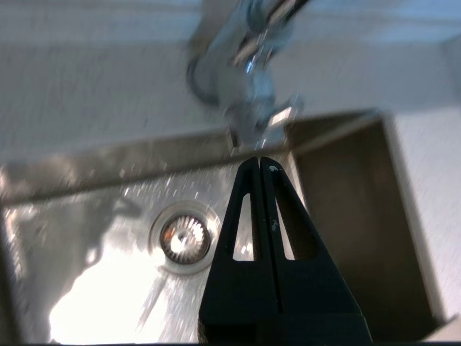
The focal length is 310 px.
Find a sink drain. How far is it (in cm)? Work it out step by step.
Position in the image: (186, 224)
Opposite edges: (176, 273), (190, 200)
Size in the image = sqrt((190 - 176)**2 + (273 - 200)**2) = 74 px
Actual size ~ 11.7 cm
Depth = focal length * actual size / size in the image = 310 * 11.7 / 74 = 49.0 cm
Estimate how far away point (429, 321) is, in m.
0.407
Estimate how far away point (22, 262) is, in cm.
42.4
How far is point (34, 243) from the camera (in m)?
0.433
